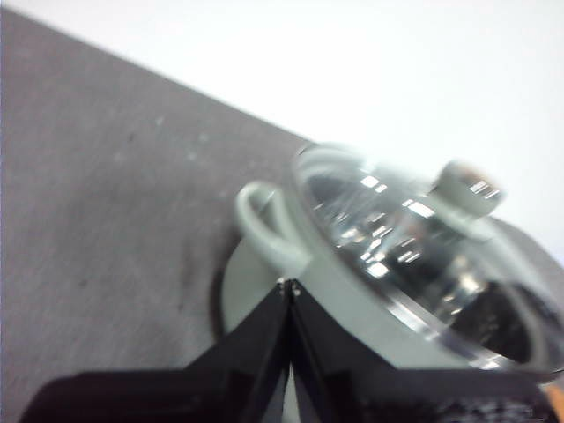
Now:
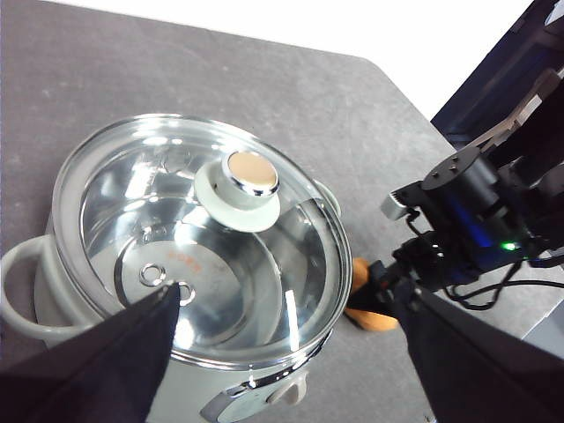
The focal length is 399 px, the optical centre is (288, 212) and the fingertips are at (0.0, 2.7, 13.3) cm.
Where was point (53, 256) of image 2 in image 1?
[284, 200]
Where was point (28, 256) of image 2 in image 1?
[260, 201]
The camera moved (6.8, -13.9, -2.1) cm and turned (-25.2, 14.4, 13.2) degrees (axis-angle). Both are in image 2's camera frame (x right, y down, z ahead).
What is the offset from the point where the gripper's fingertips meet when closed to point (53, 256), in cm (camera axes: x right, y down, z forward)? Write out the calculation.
Match in image 1: (284, 200)
Lens distortion: small
Without the rotation = (284, 200) rotated by (25.2, -14.4, -13.2) degrees = (148, 20)
Shift in y = 20 - 256 = -236 px
Pixels from centre = 20 - 212 = -192 px
Depth = (focal length * move down - pixels from centre * move ahead) / shift = (399 * (-13.9) - (-192) * (-2.1)) / (-236) = (-5546.1 - 403.2) / (-236) = -5949.3 / (-236) = 25.2 cm
Right of the camera = (x - centre x) * depth / focal length = (53 - 288) * 25.2 / 399 = -14.8 cm
Down from the camera = (y - centre y) * depth / focal length = (256 - 212) * 25.2 / 399 = 2.8 cm
From the fingertips = (right, down, depth) - fingertips = (-14.8, 2.8, 25.2) - (0.0, 2.7, 13.3) = (-14.8, 0.1, 11.9) cm
Between the fingers? no
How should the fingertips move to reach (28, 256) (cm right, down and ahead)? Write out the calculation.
Match in image 1: (260, 201)
Lens distortion: small
Without the rotation = (260, 201) rotated by (25.2, -14.4, -13.2) degrees = (120, 27)
Shift in y = 27 - 256 = -229 px
Pixels from centre = 27 - 212 = -185 px
Depth = (focal length * move down - pixels from centre * move ahead) / shift = (399 * (-13.9) - (-185) * (-2.1)) / (-229) = (-5546.1 - 388.5) / (-229) = -5934.6 / (-229) = 25.9 cm
Right of the camera: about -16.7 cm
Down from the camera: about 2.9 cm
From the fingertips = (right, down, depth) - fingertips = (-16.7, 2.9, 25.9) - (0.0, 2.7, 13.3) = (-16.7, 0.2, 12.6) cm
Between the fingers? no
